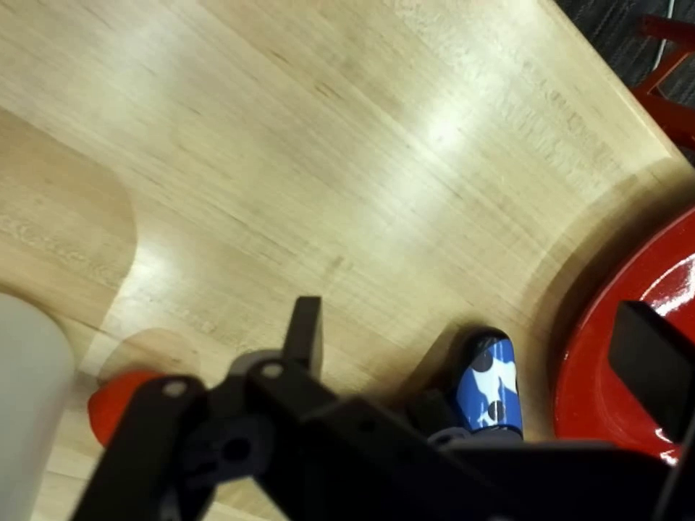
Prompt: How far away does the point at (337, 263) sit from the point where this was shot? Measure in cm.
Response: approximately 28.2cm

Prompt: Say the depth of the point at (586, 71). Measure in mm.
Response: approximately 254mm

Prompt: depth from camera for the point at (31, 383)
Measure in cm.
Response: approximately 22.7cm

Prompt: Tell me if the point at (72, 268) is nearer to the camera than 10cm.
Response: no

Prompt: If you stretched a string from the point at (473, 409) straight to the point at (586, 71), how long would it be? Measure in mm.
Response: approximately 184mm

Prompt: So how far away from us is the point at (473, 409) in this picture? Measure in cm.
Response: approximately 29.0cm

